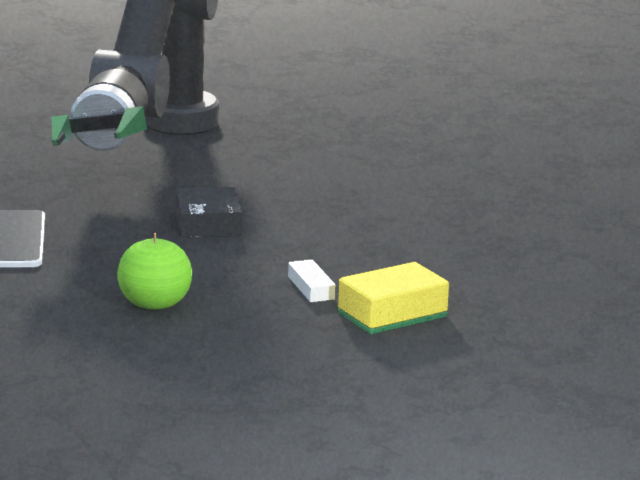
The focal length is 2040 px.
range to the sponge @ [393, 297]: 2.1 meters
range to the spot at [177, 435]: 1.9 meters
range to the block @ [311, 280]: 2.2 meters
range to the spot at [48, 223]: 2.3 meters
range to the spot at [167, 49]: 2.6 meters
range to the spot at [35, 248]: 2.2 meters
